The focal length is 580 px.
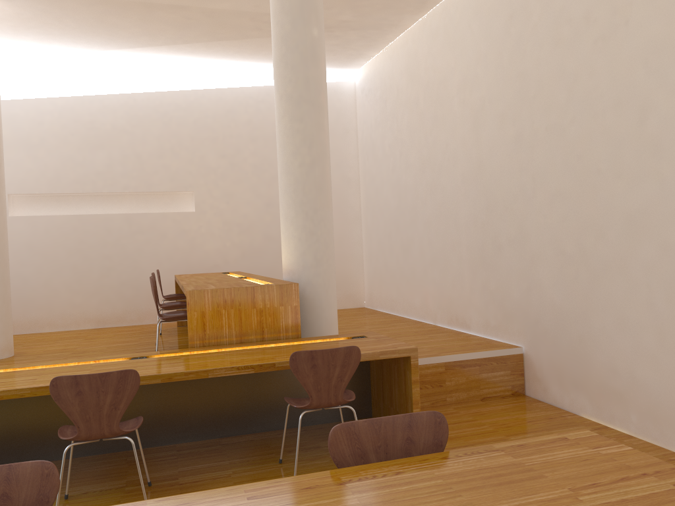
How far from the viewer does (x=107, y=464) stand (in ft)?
11.3

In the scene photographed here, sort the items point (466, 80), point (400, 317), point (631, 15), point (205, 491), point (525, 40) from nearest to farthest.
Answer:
point (205, 491) < point (631, 15) < point (525, 40) < point (466, 80) < point (400, 317)

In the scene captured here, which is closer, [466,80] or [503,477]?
[503,477]

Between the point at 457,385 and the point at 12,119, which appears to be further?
the point at 12,119

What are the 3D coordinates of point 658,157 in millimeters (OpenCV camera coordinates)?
(1791, -536, 3265)

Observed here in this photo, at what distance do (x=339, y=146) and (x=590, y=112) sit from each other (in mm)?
4549

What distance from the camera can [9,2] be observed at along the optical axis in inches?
213

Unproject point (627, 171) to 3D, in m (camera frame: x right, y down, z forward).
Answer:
(1.73, -0.48, 3.48)

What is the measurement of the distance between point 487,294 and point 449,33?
2456 mm

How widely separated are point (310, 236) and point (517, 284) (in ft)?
5.49

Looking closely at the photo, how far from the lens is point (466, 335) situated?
17.3 ft

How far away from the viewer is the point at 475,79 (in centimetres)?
507

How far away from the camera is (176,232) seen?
735 centimetres

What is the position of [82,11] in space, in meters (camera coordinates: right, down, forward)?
(-2.46, -2.33, 5.65)

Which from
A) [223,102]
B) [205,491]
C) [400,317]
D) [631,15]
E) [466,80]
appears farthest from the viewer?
[223,102]

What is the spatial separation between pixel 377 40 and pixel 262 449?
15.9 feet

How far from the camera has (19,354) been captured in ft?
17.6

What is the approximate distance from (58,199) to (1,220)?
2.04 m

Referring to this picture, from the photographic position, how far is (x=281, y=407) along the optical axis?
3.97 metres

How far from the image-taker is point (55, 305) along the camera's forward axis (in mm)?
6944

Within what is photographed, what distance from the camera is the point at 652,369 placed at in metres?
3.37

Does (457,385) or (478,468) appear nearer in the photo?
(478,468)

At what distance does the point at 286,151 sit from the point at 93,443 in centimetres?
245
